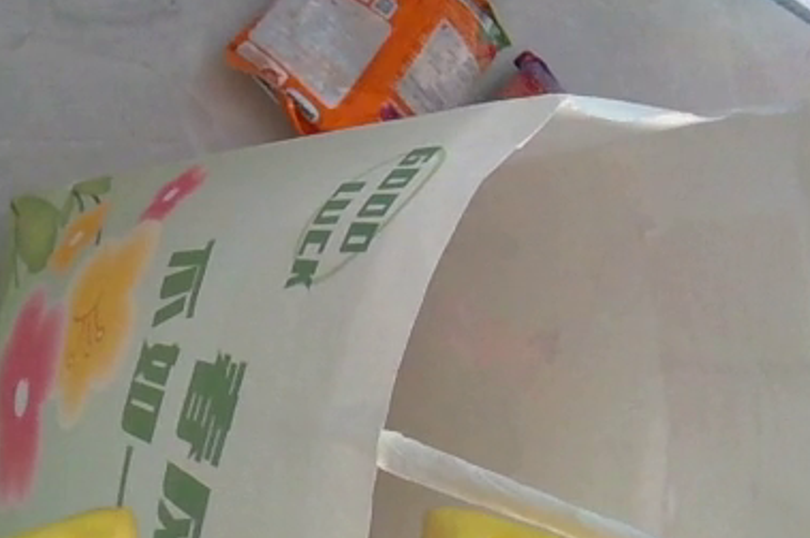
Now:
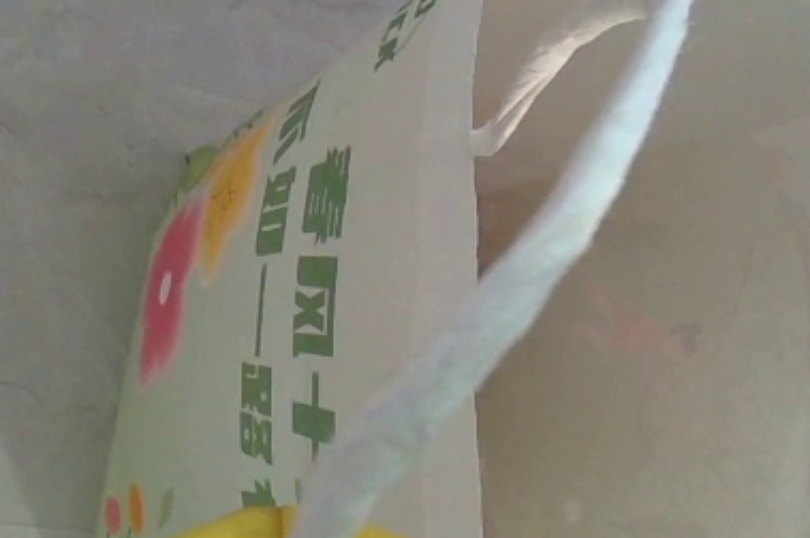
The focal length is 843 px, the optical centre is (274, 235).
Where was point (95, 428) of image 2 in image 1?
out of view
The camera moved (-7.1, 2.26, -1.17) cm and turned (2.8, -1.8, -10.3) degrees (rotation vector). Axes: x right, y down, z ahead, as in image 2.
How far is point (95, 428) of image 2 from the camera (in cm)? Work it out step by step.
In image 1: out of view, so can't triangulate
Estimated depth: about 35.0 cm
